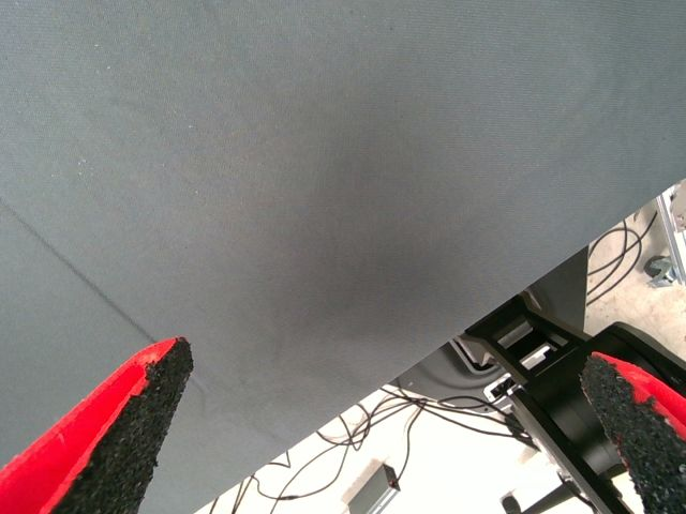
The range from the camera to point (152, 206) is 19.7 cm.
The distance from the camera to point (400, 180) is 21.1 cm.
Point (362, 455) lies at roughly 119.7 cm from the camera.
Of point (154, 133) and point (418, 348), the one with the larger depth is point (418, 348).
The distance from the camera to point (524, 141) is 21.4 cm.
Point (515, 184) lies at roughly 22.1 cm from the camera.
The 3D distance between point (515, 184) and point (400, 180) comes to 6.3 cm.
